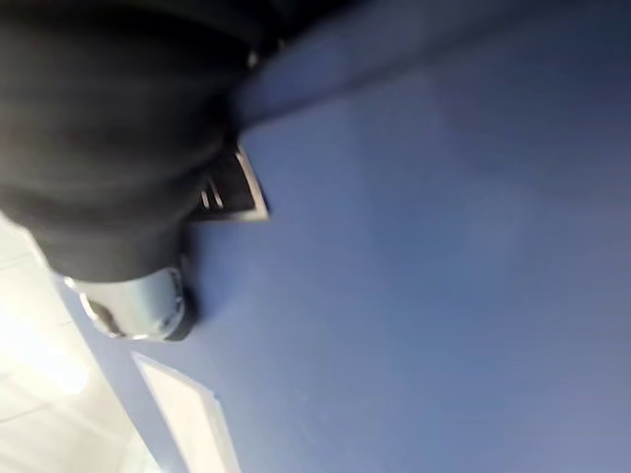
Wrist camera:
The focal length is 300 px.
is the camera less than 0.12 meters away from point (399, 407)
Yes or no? yes
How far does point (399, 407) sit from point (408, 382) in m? 0.011
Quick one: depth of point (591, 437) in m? 0.061
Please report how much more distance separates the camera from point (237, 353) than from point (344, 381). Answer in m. 0.027
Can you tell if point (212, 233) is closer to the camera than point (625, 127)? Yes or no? no
